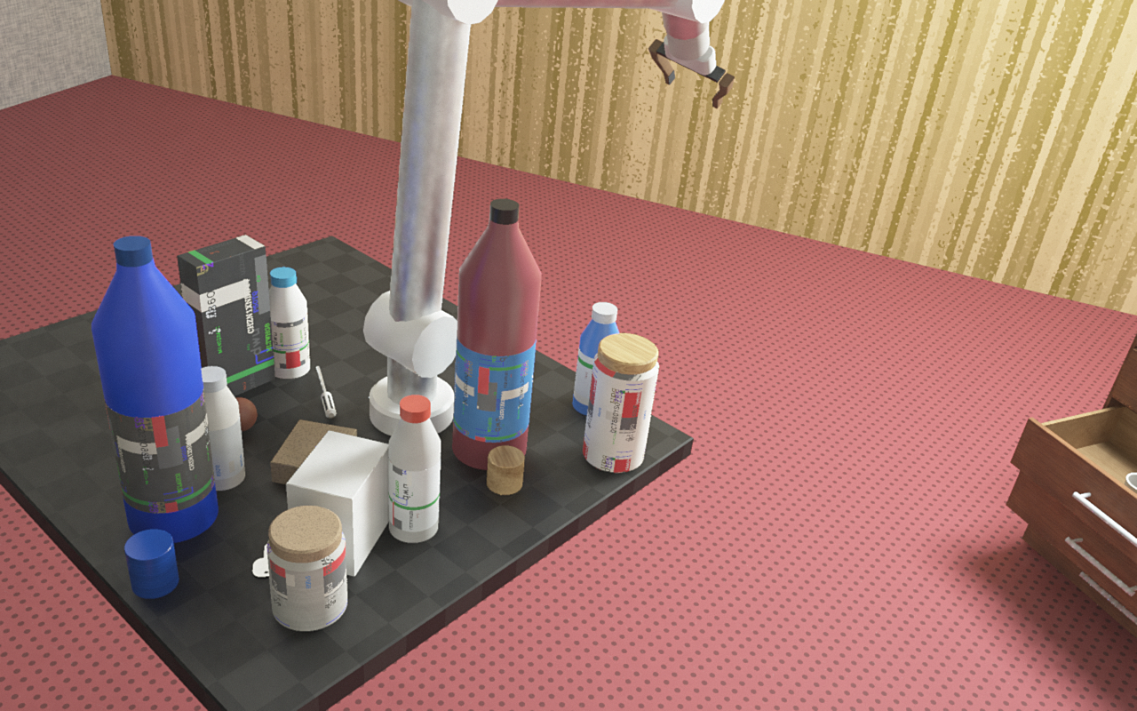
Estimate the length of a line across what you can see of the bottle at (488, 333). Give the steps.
Actual size ≈ 8.6 cm
Edges: (456, 331), (536, 337)
Size in the image = sqrt((536 - 456)^2 + (337 - 331)^2) = 80 px
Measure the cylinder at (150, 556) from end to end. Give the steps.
Actual size ≈ 6.3 cm
Edges: (146, 531), (157, 597)
Size in the image = sqrt((157 - 146)^2 + (597 - 531)^2) = 67 px
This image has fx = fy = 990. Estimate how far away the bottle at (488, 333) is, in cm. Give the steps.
Distance = focal length * actual size / size in the image = 990 * 8.6 / 80 = 106.4 cm
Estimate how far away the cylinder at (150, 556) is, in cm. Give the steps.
Distance = focal length * actual size / size in the image = 990 * 6.3 / 67 = 93.1 cm
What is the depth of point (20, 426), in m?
1.124
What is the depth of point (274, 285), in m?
1.199
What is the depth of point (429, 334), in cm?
110.6
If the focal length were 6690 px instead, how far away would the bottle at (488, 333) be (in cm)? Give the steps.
Distance = focal length * actual size / size in the image = 6690 * 8.6 / 80 = 719.2 cm
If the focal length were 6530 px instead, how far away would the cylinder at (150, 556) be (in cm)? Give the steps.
Distance = focal length * actual size / size in the image = 6530 * 6.3 / 67 = 614.0 cm
